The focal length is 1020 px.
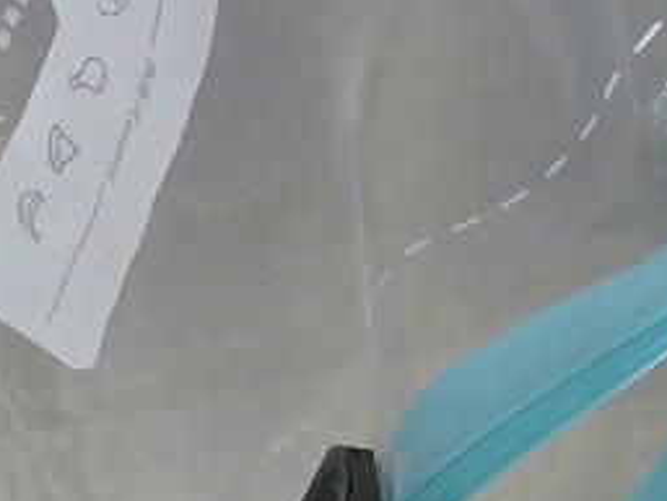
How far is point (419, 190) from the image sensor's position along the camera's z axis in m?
0.289

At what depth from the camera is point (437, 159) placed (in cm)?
28.8

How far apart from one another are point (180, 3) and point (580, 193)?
4.75 inches

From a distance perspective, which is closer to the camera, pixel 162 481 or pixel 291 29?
pixel 291 29

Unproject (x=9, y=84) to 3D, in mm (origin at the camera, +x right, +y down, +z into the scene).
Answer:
(-85, -43, 281)

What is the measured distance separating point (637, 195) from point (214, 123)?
121 mm

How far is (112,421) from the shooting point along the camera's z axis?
0.301 m

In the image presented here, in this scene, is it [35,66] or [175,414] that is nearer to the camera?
[35,66]

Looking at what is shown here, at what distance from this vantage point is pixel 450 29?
28.1cm

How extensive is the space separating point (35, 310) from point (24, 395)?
2.6cm

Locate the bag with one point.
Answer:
(92, 167)

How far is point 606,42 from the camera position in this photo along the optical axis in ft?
0.927

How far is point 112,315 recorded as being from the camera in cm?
29.5

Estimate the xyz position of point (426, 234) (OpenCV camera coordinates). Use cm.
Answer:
(2.7, -0.4, 29.1)

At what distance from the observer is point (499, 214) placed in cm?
29.1

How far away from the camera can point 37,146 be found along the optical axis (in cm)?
28.4

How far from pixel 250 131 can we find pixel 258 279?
4.1cm
